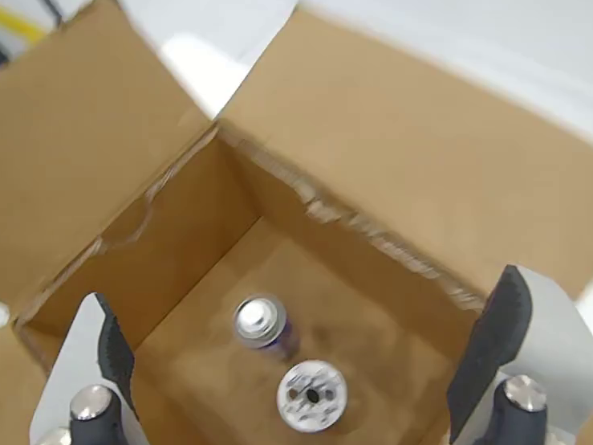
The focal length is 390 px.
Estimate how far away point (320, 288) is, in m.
0.417
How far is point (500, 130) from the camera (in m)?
0.258
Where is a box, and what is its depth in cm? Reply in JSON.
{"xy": [358, 185], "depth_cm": 27.8}
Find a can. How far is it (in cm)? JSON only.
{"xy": [261, 324], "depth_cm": 30.8}
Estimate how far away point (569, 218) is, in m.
0.235
